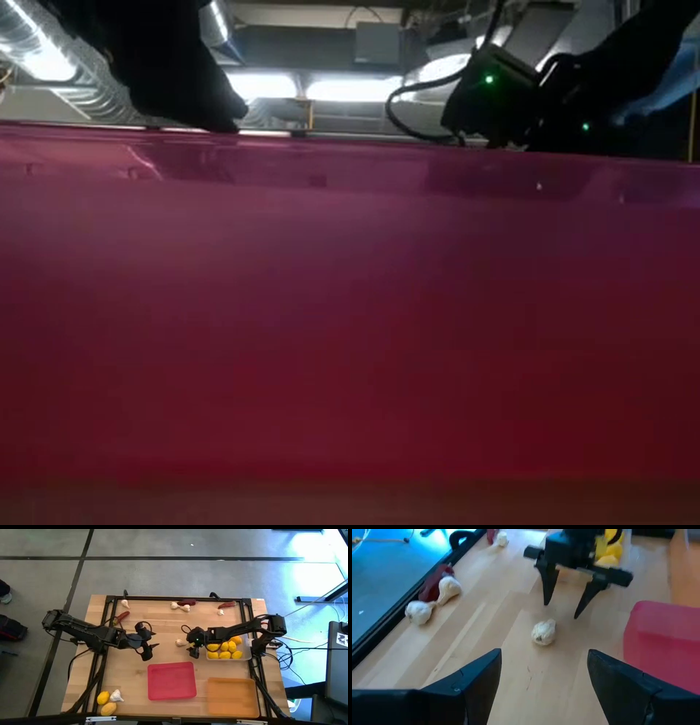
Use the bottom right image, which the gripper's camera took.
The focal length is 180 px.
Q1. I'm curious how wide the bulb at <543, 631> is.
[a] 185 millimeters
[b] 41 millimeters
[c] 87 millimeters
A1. b

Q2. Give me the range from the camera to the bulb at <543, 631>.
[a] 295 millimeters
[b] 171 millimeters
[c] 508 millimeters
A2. a

